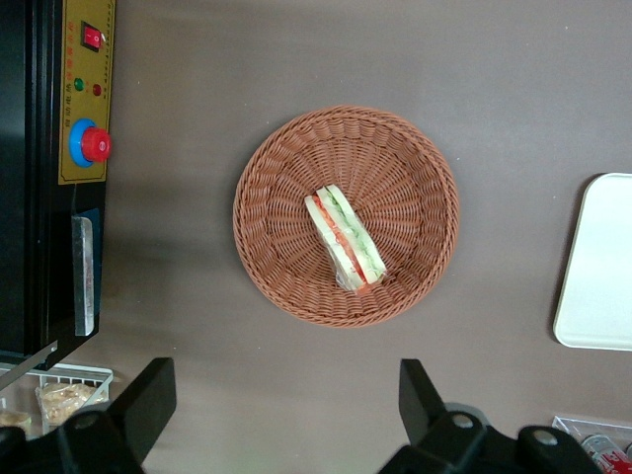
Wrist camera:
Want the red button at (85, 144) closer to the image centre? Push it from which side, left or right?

left

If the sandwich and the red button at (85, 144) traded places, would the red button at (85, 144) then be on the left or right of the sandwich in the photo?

right

